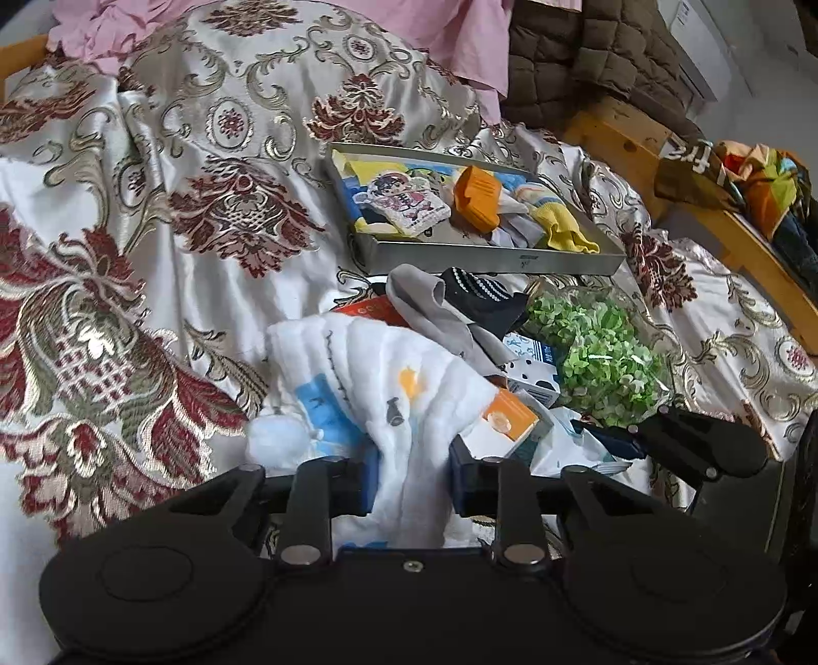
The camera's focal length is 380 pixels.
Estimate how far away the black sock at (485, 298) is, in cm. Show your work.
Real span ≈ 5.8 cm
Edge pixels: (445, 271), (522, 323)
Span in the image = √((522 - 445)² + (323 - 271)²) = 93 px
Depth = focal length · real span / span in the image = 380 · 5.8 / 93 = 23.7 cm
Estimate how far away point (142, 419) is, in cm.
12.3
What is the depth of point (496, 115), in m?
0.691
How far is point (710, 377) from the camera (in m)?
0.394
